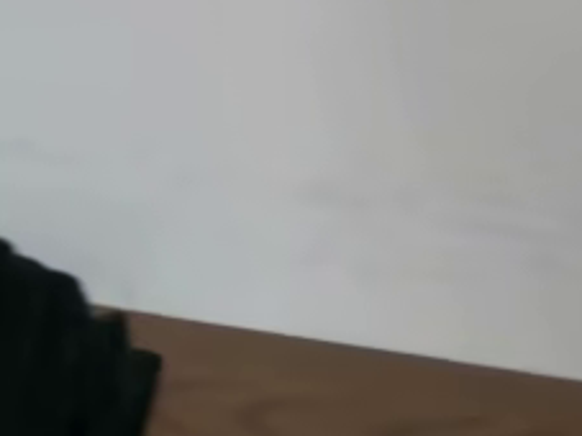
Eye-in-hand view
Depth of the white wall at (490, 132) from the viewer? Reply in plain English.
The z-distance from the camera to the white wall at (490, 132) is 0.617 metres.
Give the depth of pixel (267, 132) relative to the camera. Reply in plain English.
From where the picture was taken, pixel (267, 132) is about 0.623 metres away.
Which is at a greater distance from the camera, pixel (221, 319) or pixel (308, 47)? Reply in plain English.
Of pixel (221, 319) and pixel (308, 47), the more remote from the camera is pixel (221, 319).
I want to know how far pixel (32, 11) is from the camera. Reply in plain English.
Measured from the camera, pixel (32, 11) is 0.580 metres away.
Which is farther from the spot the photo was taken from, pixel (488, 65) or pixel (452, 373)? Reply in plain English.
Checking pixel (488, 65) against pixel (452, 373), the farther from the camera turns out to be pixel (452, 373).
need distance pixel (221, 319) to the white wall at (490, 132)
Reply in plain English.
The real-world distance between pixel (221, 319) and the white wall at (490, 132) is approximately 0.274 metres.
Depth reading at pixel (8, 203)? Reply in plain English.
Pixel (8, 203) lies at roughly 0.662 metres from the camera.
